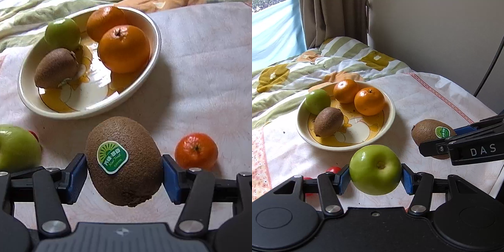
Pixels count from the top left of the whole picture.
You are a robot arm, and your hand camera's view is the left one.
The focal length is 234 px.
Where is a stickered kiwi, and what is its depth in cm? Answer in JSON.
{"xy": [124, 160], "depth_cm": 12.1}
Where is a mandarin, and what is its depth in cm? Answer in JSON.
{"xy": [195, 151], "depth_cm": 18.8}
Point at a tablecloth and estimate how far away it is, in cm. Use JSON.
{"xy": [227, 74], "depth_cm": 25.7}
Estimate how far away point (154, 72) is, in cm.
28.7
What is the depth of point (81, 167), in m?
0.122
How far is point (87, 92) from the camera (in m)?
0.290
